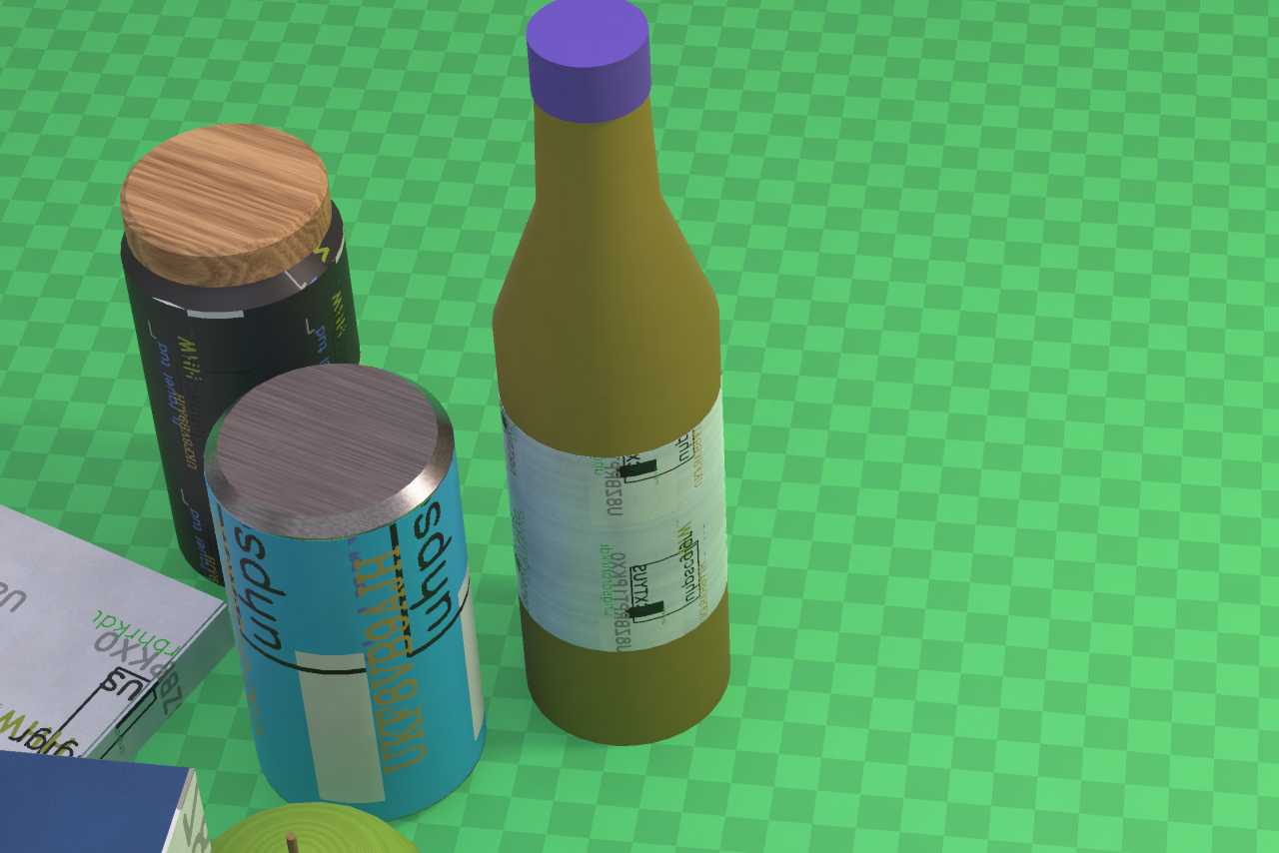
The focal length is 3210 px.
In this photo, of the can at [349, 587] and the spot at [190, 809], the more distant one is the can at [349, 587].
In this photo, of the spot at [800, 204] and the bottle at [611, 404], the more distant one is the spot at [800, 204].
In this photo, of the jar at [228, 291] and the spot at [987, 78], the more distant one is the spot at [987, 78].
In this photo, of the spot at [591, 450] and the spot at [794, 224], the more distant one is the spot at [794, 224].
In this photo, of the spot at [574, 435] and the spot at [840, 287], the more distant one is the spot at [840, 287].
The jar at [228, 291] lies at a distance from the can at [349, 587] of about 0.102 m.
